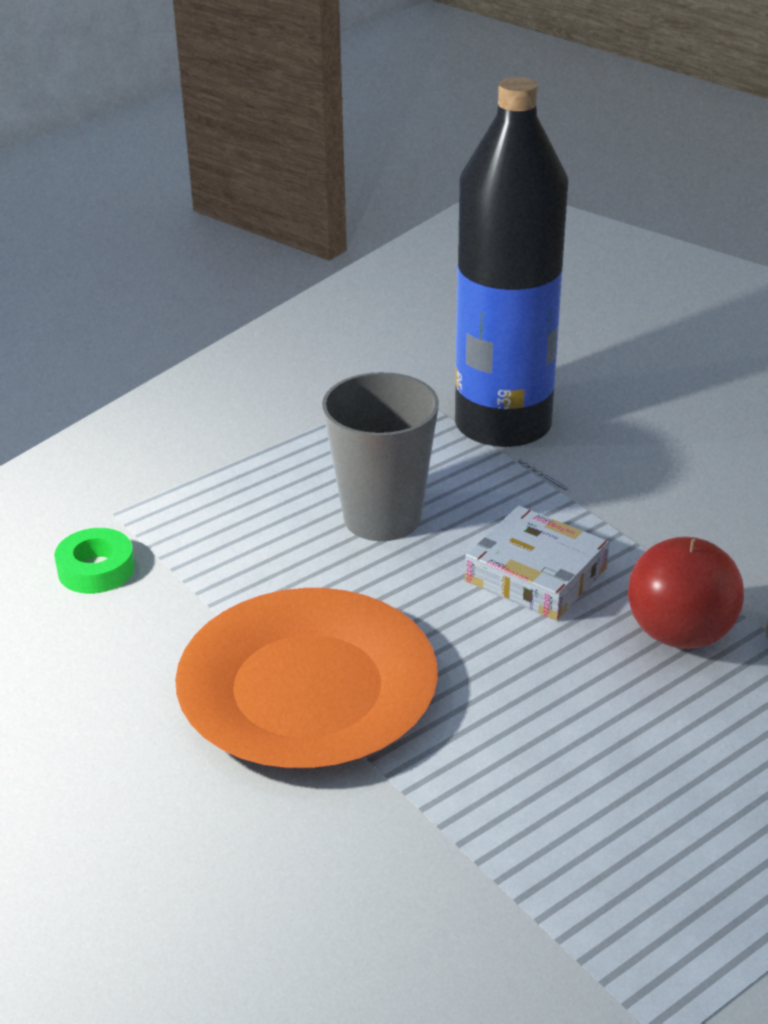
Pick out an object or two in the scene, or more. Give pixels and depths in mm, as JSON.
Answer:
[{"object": "plate", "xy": [306, 677], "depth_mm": 1046}]

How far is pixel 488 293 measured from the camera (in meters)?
1.200

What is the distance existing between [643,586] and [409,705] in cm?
18.9

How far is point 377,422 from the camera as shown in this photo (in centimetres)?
119.2

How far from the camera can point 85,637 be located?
1.091 meters

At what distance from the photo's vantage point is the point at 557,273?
120.7 cm

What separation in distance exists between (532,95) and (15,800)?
647mm

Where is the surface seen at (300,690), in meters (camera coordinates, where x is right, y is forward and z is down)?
(-0.059, 1.035, 0.127)

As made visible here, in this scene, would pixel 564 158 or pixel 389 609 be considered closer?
pixel 389 609

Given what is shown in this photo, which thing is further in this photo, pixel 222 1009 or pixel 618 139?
pixel 618 139

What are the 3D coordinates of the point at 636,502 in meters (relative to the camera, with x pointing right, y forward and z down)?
(0.211, 1.219, -0.008)

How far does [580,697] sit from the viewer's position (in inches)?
40.64

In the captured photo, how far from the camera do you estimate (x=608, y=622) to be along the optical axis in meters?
1.096

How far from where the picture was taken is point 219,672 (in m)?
1.044

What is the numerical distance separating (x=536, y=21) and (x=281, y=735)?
3.924m

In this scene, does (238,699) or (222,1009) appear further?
(238,699)

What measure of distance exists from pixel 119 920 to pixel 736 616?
0.475m

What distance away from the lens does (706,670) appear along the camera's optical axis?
1.053 meters
